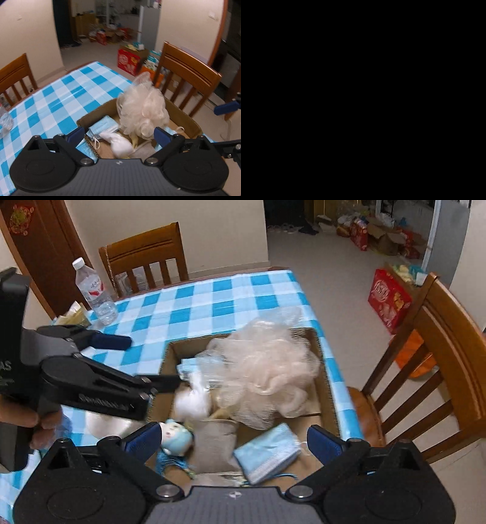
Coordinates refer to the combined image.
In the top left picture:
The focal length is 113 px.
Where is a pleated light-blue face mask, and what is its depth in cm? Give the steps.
Location: (104, 126)
Edge pixels: (91, 140), (113, 119)
Size in pixels = sqrt((113 - 91)^2 + (140 - 119)^2) = 30 px
Actual size: about 8.2 cm
Distance = focal length * actual size / size in pixels = 113 * 8.2 / 30 = 30.9 cm
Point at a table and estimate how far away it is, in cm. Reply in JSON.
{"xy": [63, 96], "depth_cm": 41.9}
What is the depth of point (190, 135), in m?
0.291
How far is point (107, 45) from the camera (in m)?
2.762
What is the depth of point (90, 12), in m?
2.732
